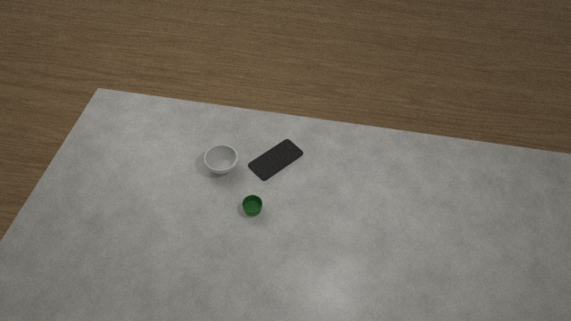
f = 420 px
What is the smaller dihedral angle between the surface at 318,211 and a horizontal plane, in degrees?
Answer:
0 deg
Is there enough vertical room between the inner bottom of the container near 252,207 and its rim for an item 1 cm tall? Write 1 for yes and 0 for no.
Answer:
1
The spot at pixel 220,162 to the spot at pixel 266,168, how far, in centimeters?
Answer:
12 cm
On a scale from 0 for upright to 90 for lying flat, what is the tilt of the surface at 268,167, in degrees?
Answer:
90 deg
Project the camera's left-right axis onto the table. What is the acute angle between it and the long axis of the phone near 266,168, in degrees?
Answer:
42 deg
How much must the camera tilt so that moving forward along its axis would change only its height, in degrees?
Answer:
38 deg
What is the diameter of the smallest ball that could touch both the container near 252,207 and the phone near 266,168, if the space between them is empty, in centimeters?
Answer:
6 cm
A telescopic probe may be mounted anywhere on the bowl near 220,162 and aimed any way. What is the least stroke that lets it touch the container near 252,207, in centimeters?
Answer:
9 cm
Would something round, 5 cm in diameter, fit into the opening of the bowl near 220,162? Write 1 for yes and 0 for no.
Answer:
1
